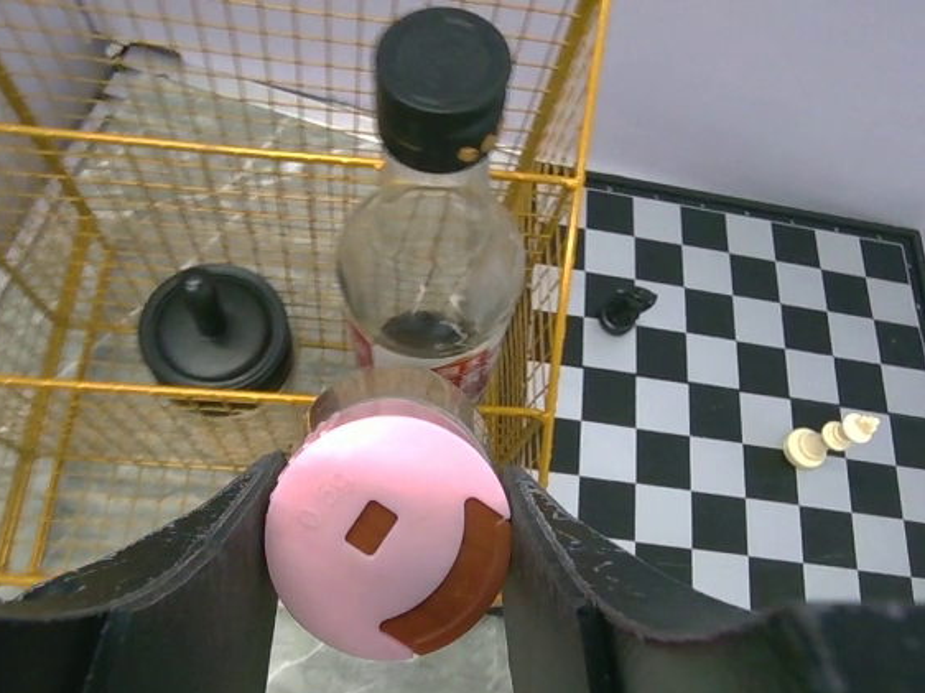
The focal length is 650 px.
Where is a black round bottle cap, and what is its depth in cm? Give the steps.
Pixel: (443, 58)
Opposite edges: (376, 89), (506, 89)
Size in pixels = 506 - 376 = 130 px
True size ≈ 2.9 cm
Depth = focal length × true size / size in pixels = 650 × 2.9 / 130 = 14.5 cm
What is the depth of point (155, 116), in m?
0.473
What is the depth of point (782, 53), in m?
0.386
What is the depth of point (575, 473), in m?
0.392
